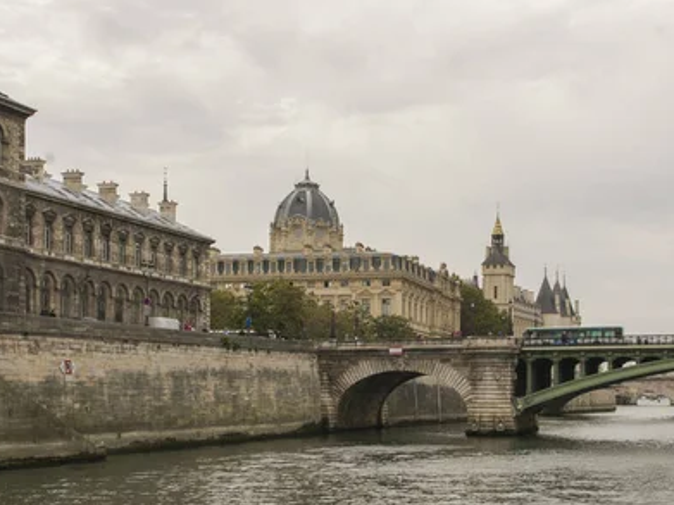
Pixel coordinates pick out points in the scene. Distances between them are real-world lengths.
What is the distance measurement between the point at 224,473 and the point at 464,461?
13616 mm

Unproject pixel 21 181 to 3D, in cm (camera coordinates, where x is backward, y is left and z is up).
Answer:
(-6802, 1578, 353)

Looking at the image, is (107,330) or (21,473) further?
(107,330)

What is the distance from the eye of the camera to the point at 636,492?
154 feet

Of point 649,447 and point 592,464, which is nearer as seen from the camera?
point 592,464

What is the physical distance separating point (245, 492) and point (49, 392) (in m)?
15.3

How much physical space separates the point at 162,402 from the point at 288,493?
2307 centimetres

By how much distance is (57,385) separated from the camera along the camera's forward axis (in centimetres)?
5856

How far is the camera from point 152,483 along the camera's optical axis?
4767 cm

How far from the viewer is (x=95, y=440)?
5916 centimetres

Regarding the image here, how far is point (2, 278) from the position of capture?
66.9 m

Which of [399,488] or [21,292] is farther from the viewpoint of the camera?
[21,292]

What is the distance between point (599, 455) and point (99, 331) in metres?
24.6

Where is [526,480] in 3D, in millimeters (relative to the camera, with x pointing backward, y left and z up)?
(-51558, -7113, -8538)

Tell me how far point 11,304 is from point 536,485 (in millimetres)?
29804

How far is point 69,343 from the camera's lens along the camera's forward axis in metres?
59.9

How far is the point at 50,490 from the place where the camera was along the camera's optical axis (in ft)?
144

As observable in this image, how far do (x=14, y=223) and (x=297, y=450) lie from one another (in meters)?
18.1

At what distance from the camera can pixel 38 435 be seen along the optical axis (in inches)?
2054

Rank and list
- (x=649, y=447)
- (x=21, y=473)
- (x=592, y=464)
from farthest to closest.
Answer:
(x=649, y=447) → (x=592, y=464) → (x=21, y=473)

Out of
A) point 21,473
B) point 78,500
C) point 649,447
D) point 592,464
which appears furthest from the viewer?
point 649,447

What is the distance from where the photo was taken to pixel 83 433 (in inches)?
2343

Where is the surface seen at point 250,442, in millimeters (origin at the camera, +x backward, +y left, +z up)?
(-76188, 4805, -10564)
